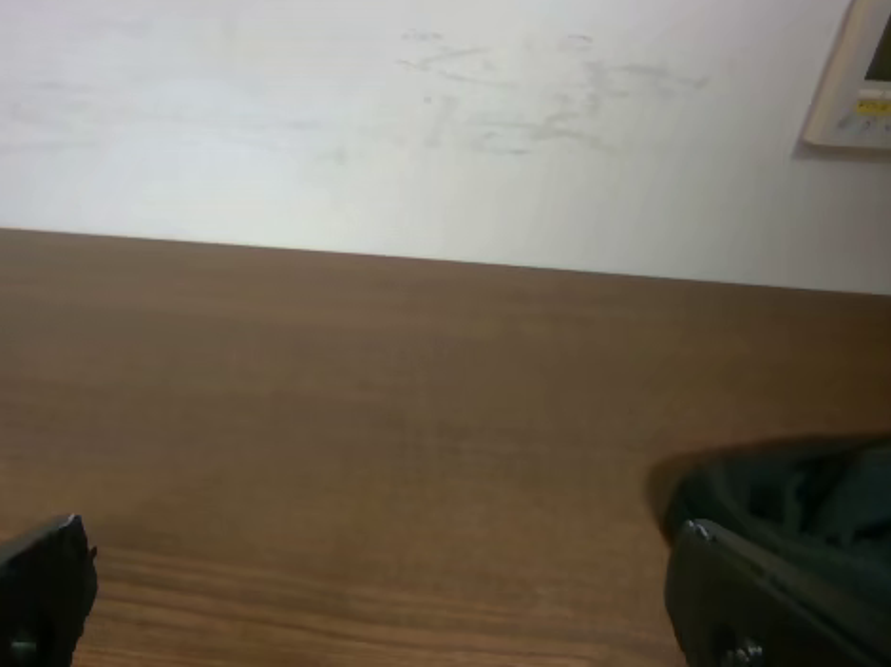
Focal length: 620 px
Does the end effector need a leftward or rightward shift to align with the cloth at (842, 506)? Right.
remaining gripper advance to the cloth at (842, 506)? 18.5 centimetres.
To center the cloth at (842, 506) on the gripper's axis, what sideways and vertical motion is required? Right 24.5 centimetres, then down 15.2 centimetres.
